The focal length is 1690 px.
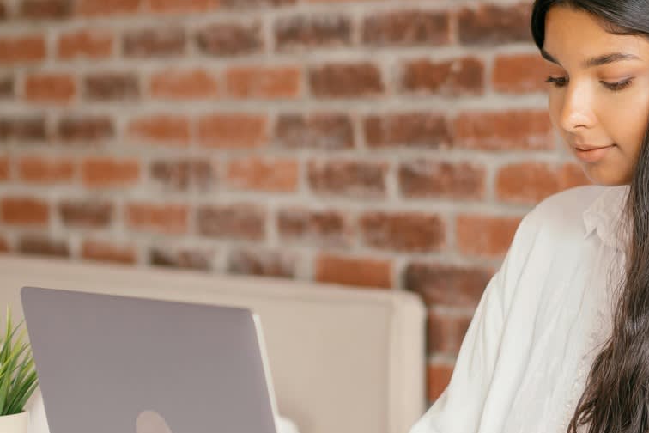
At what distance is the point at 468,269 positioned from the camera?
2.56 meters

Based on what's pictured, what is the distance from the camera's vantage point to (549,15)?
1.75 metres

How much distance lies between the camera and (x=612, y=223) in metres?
1.83

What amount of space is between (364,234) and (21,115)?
3.30 feet

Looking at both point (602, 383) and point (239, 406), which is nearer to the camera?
point (239, 406)

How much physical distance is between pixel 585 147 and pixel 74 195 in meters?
1.77

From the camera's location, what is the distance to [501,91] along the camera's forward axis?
2.51 m

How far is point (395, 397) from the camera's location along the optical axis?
2.52m

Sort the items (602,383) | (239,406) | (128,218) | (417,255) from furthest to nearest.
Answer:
(128,218)
(417,255)
(602,383)
(239,406)

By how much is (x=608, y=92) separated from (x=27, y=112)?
196 cm

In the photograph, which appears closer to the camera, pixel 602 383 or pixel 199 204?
pixel 602 383

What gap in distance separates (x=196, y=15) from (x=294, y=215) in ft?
1.44

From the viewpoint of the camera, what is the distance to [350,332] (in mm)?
2583

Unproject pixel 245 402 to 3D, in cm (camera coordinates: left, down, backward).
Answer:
(6, 14, -123)

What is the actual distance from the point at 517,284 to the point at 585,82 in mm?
301

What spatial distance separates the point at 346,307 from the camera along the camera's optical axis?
2.59 m

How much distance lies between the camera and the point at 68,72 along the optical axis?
333cm

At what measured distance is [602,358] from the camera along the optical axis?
1726mm

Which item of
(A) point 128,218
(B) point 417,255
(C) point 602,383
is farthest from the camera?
(A) point 128,218

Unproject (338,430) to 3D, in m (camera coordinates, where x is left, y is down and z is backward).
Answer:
(-0.02, 0.33, -2.60)

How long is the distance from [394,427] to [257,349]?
4.36 ft

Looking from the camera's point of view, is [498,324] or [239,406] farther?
[498,324]

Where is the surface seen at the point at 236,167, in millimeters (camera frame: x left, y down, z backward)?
(155, -87, -2983)
